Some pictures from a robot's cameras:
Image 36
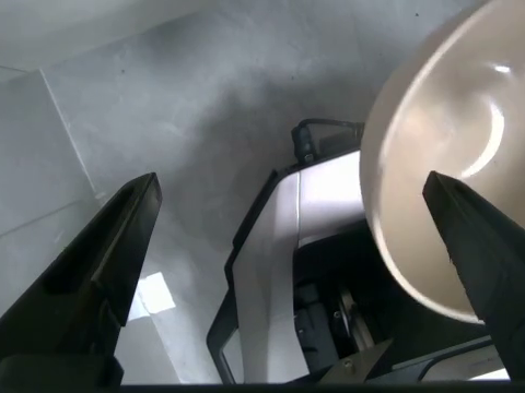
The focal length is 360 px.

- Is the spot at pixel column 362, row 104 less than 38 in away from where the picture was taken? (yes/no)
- yes
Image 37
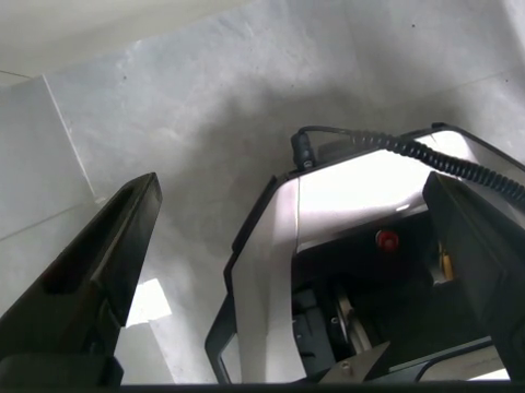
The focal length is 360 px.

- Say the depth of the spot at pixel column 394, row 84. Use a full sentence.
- The image puts the spot at pixel column 394, row 84 at a depth of 26.2 in.
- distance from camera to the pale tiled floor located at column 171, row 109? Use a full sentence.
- The distance between the camera and the pale tiled floor located at column 171, row 109 comes out to 26.0 in.
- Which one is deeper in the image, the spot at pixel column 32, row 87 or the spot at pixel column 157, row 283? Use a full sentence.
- Comparing how far the spot at pixel column 157, row 283 and the spot at pixel column 32, row 87 are from the camera, the farther is the spot at pixel column 157, row 283.
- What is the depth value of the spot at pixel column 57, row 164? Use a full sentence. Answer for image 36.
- From the lens, the spot at pixel column 57, row 164 is about 24.0 in away.
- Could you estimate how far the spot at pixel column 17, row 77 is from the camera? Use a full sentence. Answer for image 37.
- Relative to the camera, the spot at pixel column 17, row 77 sits at a depth of 20.9 in.
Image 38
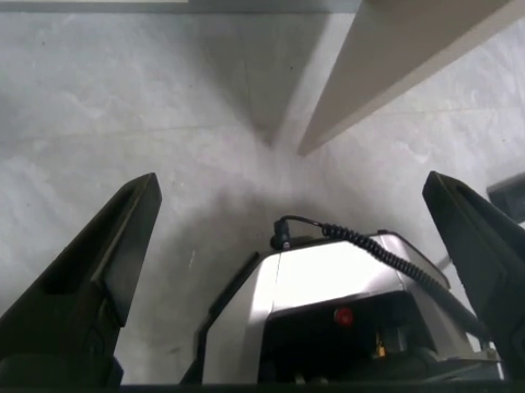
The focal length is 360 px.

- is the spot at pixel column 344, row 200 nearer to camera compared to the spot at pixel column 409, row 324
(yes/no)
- no
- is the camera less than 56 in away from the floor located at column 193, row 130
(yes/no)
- yes
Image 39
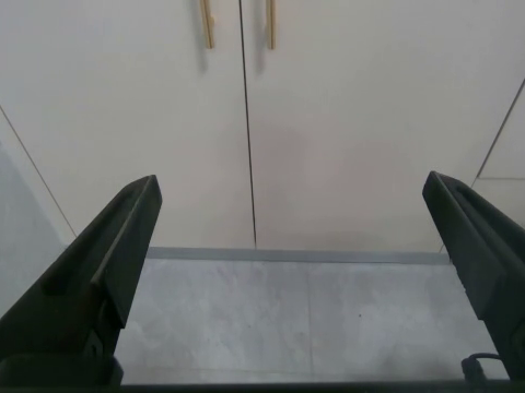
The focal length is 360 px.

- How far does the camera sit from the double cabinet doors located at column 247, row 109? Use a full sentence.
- The depth of the double cabinet doors located at column 247, row 109 is 21.5 in.
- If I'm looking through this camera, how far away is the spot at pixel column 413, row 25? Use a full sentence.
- The camera sees the spot at pixel column 413, row 25 at a depth of 17.9 in.
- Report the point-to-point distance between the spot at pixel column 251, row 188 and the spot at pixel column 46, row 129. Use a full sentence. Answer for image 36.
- The direct distance between the spot at pixel column 251, row 188 and the spot at pixel column 46, row 129 works out to 14.3 in.
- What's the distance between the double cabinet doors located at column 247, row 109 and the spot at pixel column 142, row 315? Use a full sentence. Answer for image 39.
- The double cabinet doors located at column 247, row 109 and the spot at pixel column 142, row 315 sit about 20.8 in from each other.
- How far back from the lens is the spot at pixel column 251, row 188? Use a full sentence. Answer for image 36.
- The distance between the camera and the spot at pixel column 251, row 188 comes out to 27.5 in.
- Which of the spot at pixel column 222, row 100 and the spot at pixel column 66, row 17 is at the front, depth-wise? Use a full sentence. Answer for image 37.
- Out of the spot at pixel column 222, row 100 and the spot at pixel column 66, row 17, closest to the camera is the spot at pixel column 66, row 17.
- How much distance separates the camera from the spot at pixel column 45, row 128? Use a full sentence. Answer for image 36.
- From the lens, the spot at pixel column 45, row 128 is about 23.7 in away.
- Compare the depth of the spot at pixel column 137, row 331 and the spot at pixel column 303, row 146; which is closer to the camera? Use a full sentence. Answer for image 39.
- Out of the spot at pixel column 137, row 331 and the spot at pixel column 303, row 146, closest to the camera is the spot at pixel column 303, row 146.
